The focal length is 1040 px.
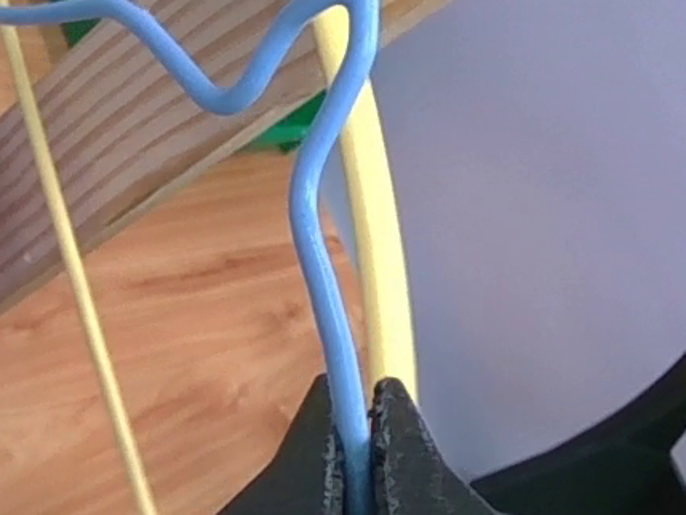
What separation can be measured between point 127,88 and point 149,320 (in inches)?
20.84

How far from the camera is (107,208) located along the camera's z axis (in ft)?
0.958

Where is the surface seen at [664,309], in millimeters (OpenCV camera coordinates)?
(263, 42, 841)

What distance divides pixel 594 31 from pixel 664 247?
184mm

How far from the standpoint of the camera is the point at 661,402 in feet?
1.434

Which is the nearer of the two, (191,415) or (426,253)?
(191,415)

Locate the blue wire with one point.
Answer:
[323, 133]

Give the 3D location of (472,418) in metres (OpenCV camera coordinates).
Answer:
(0.122, 0.151, 0.973)

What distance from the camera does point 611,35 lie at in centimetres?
82.8

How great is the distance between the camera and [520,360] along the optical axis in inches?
36.62

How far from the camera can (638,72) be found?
0.818 m

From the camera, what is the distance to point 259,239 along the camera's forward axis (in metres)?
0.905

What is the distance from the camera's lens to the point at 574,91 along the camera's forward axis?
33.66 inches

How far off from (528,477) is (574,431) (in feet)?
1.604

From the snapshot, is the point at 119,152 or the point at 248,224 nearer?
the point at 119,152

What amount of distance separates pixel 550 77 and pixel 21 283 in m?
0.623

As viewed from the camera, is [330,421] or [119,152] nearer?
[330,421]

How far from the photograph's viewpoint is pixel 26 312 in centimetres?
71.4
